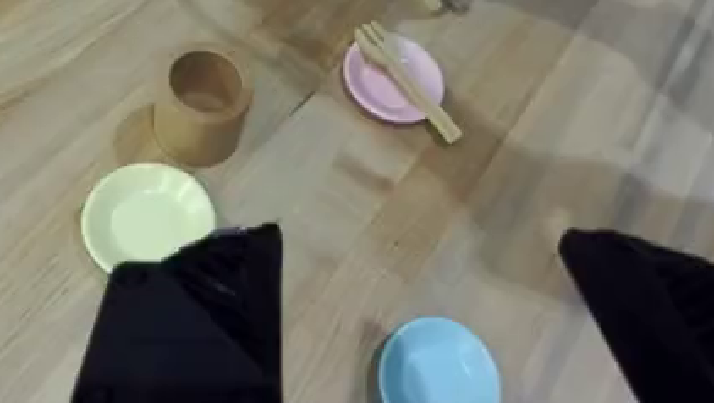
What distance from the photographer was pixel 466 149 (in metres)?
0.478

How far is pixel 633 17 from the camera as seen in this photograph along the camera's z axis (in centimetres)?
60.4

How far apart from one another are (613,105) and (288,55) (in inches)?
11.02

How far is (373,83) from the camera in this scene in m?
0.468

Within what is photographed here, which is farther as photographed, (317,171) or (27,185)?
(317,171)

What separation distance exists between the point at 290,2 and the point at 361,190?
0.543 feet

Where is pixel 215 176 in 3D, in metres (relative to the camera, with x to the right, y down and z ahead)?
(-0.094, -0.016, 0.401)

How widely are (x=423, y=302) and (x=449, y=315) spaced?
1.9 centimetres

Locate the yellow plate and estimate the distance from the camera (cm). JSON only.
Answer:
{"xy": [148, 214], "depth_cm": 37.1}

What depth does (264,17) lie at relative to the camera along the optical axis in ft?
1.532

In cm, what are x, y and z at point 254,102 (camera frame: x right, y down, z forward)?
(-7.3, -7.1, 43.4)

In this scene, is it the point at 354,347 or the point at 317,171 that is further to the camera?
the point at 317,171

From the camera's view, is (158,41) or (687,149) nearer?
(158,41)

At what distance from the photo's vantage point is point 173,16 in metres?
0.441

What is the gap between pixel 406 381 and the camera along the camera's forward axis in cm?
38.4

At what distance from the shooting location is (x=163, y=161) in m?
0.393

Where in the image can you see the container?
(205, 104)

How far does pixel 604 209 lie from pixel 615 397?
141mm

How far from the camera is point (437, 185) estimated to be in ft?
1.496
